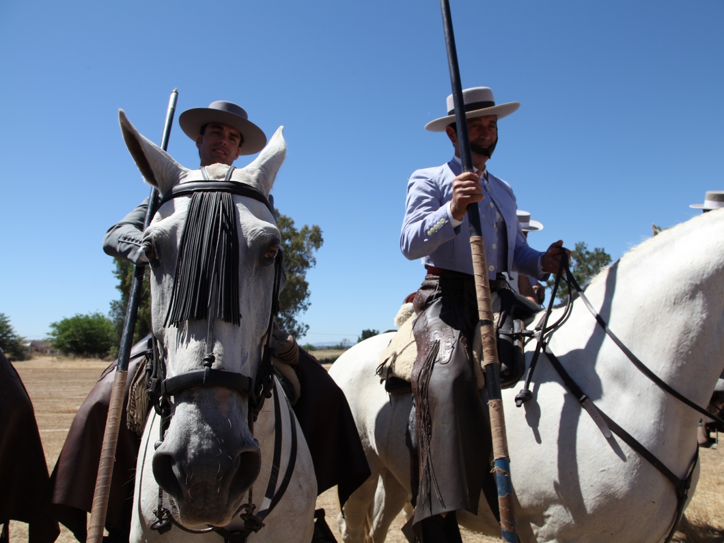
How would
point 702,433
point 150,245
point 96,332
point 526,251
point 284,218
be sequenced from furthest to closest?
point 96,332
point 284,218
point 702,433
point 526,251
point 150,245

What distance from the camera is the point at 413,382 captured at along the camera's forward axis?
3.10 meters

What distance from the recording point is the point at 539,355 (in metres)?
3.05

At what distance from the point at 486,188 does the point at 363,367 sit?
6.09 feet

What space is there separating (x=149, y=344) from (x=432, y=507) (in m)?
1.71

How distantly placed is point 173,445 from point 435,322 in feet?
6.48

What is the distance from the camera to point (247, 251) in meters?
2.03

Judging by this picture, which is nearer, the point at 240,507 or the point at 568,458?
the point at 240,507

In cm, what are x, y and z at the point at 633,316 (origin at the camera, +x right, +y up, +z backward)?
(146, -24, -277)

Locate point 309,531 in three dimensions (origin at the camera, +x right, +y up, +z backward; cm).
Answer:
(-26, -130, -259)

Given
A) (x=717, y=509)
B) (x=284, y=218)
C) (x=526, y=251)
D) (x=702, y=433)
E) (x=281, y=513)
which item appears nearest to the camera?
(x=281, y=513)

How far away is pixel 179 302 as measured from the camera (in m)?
1.85

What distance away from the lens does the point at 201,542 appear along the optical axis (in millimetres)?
2268

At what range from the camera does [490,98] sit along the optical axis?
11.8 ft

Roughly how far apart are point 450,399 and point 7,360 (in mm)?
2869

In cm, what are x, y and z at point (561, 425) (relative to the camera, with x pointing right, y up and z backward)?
(105, -81, -270)

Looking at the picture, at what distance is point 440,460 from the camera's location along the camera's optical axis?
2.76 meters

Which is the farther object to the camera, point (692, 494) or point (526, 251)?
point (526, 251)

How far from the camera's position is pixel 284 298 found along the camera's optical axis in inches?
1206

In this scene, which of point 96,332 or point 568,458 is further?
point 96,332

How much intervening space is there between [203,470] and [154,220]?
41.9 inches

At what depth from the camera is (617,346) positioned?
9.05 ft

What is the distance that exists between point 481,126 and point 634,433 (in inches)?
83.5
